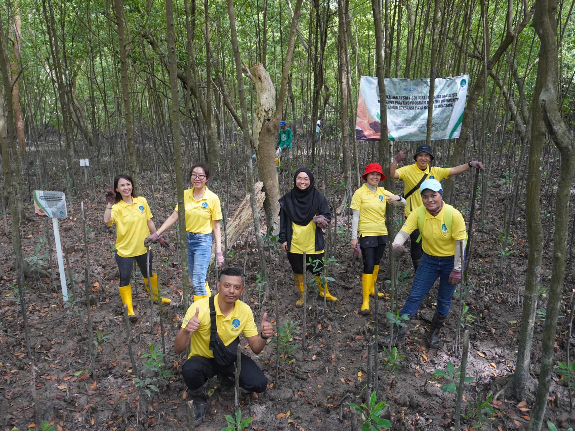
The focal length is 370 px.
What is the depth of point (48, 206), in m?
3.424
